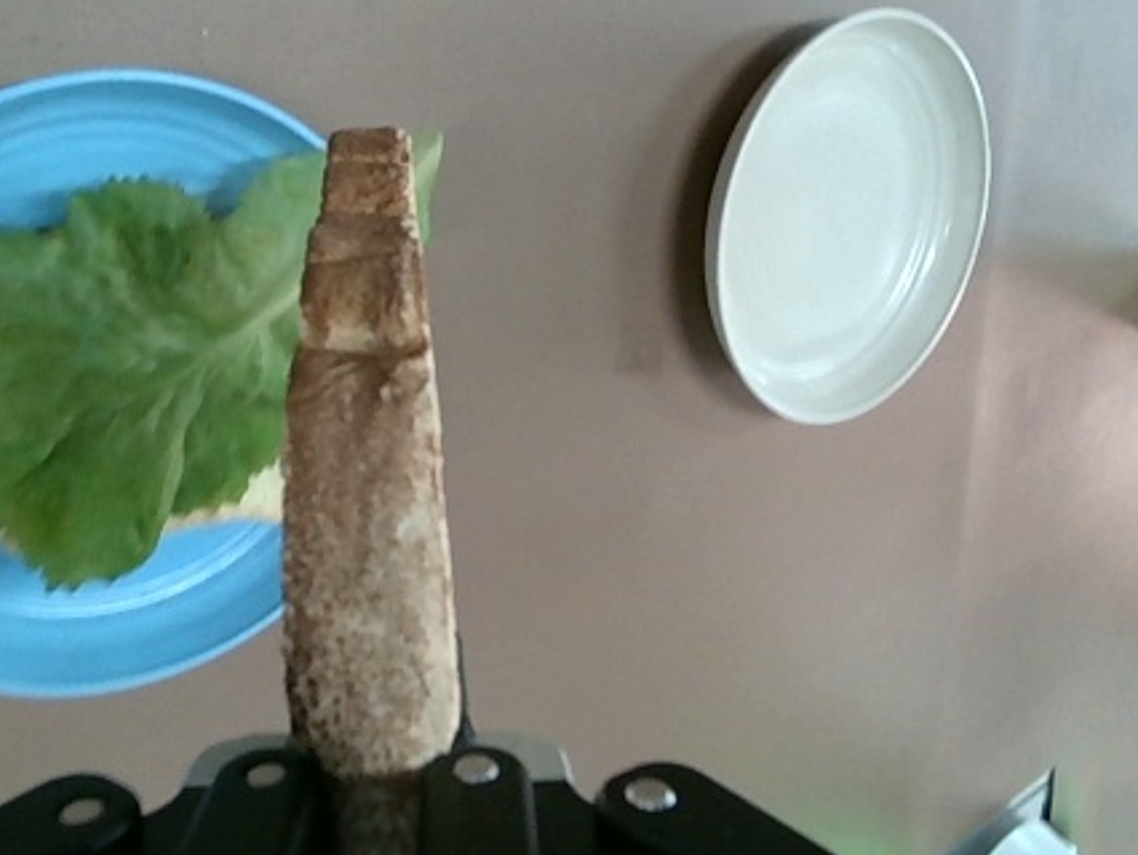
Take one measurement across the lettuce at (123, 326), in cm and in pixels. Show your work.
Physical span: about 10.8 cm
Edges: (104, 188), (154, 545)
Span in the image = sqrt((154 - 104)^2 + (545 - 188)^2) = 360 px
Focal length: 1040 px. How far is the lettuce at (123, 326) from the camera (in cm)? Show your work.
Distance = focal length * physical span / span in the image = 1040 * 10.8 / 360 = 31.2 cm
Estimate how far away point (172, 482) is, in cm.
31.8
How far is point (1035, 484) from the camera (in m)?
0.700
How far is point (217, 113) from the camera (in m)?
0.323
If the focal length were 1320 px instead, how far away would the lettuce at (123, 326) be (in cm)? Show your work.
Distance = focal length * physical span / span in the image = 1320 * 10.8 / 360 = 39.6 cm
